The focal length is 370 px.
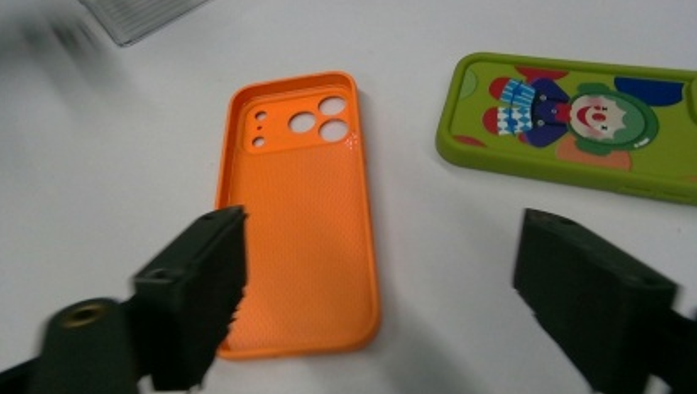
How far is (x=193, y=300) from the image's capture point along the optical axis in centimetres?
6.8

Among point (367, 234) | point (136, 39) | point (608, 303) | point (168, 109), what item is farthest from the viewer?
point (136, 39)

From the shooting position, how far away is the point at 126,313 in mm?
63

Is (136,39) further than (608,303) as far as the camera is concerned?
Yes

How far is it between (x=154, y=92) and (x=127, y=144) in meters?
0.05

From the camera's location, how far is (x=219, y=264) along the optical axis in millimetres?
80

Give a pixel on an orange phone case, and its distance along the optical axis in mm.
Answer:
(303, 207), 185 mm

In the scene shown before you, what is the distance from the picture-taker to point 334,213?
0.18 metres

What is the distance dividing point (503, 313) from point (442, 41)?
17.6 centimetres

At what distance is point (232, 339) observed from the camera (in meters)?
0.16

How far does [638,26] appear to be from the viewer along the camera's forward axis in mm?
221

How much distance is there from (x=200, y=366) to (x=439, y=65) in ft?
0.70

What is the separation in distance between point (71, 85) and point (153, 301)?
0.29 meters

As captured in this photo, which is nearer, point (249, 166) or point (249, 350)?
point (249, 350)

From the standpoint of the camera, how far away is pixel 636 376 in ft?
0.22

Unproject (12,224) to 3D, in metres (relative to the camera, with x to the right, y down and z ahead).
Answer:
(-0.196, 0.016, 0.211)

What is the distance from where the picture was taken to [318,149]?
0.668ft

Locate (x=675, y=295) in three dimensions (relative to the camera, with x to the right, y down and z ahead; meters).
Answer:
(0.057, 0.017, 0.064)
